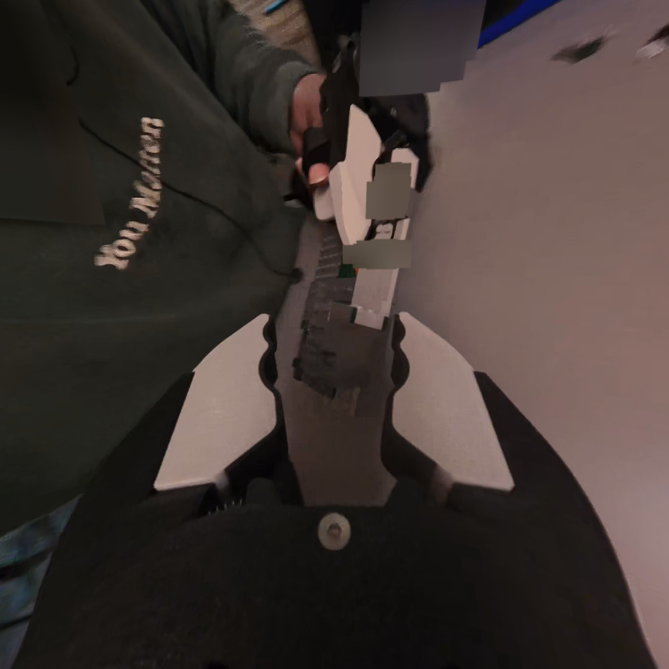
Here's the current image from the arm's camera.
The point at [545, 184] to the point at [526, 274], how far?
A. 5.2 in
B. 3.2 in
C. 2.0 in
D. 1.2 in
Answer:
B
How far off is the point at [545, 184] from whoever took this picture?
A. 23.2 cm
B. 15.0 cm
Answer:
A
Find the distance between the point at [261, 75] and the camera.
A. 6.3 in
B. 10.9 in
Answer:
B
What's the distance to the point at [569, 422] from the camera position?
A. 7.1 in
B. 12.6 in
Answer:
A
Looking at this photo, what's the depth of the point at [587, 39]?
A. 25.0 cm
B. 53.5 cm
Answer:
A
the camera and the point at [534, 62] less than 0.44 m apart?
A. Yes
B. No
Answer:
A
